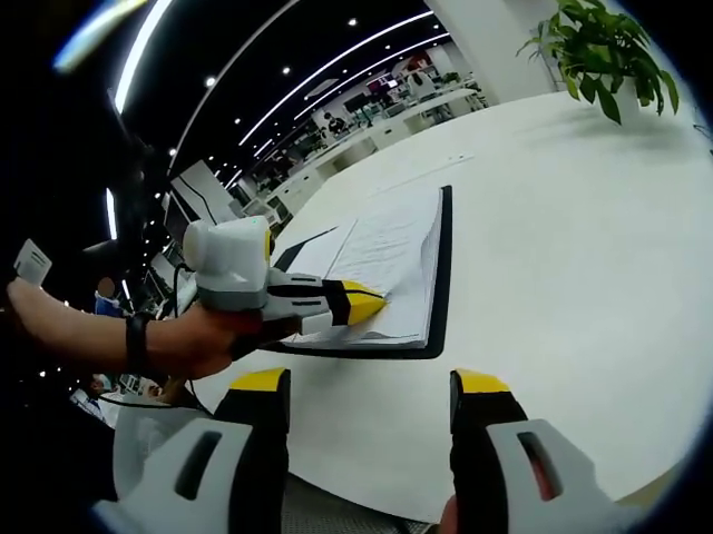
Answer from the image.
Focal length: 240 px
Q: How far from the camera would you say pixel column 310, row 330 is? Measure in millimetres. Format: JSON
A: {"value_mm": 209}
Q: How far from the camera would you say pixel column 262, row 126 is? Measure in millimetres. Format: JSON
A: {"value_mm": 4425}
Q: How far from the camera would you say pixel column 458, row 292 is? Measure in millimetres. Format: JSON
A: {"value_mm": 223}
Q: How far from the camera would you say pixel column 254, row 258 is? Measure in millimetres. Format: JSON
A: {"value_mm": 174}
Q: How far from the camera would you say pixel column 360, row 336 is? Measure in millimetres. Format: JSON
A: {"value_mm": 241}
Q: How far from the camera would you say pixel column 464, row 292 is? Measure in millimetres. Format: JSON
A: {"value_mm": 219}
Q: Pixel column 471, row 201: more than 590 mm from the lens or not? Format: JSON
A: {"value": false}
